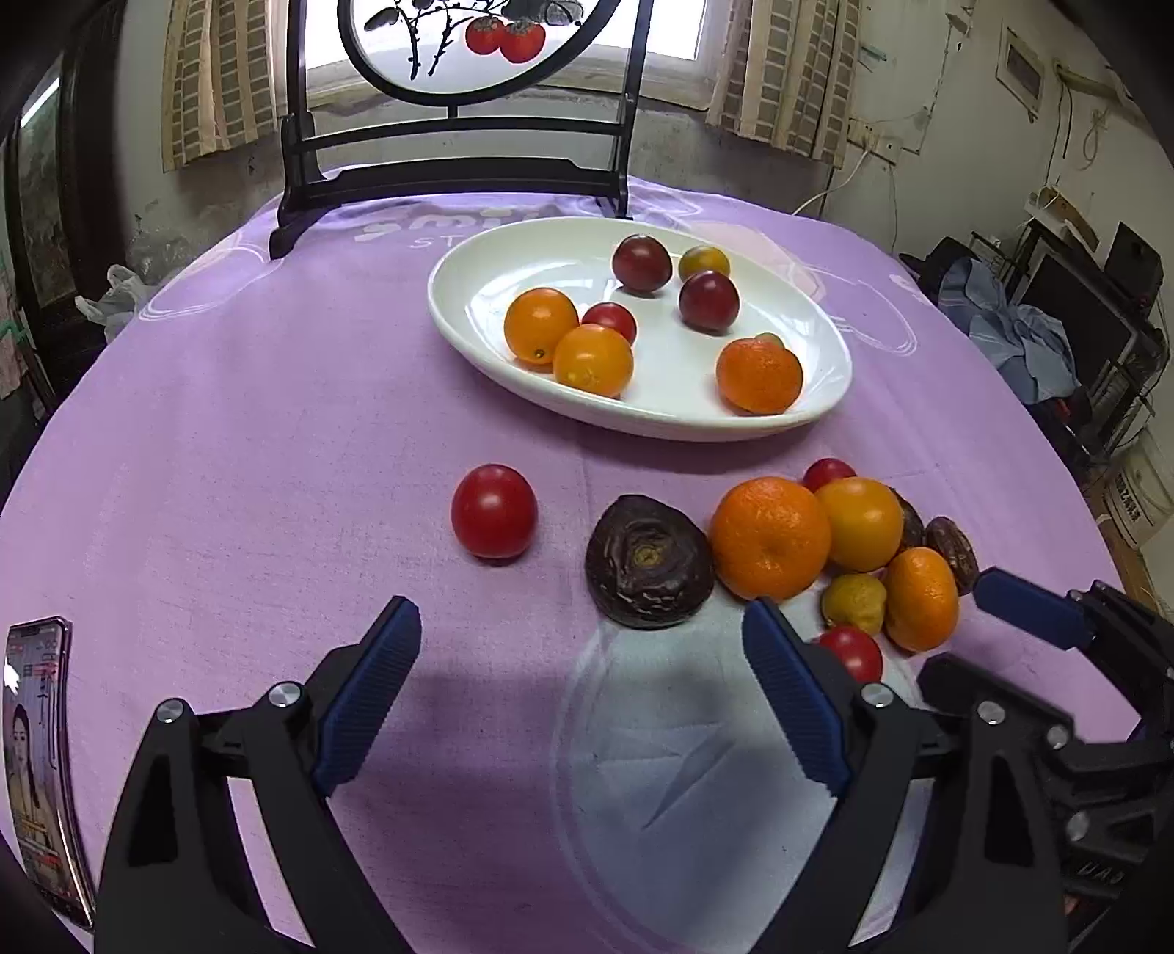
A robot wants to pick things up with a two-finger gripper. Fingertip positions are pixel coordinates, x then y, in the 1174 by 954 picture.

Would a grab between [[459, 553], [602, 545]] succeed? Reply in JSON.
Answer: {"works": false, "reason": "blocked"}

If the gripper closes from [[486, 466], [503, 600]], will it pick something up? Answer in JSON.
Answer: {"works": true}

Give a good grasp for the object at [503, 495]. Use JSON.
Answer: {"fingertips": [[426, 531], [564, 522]]}

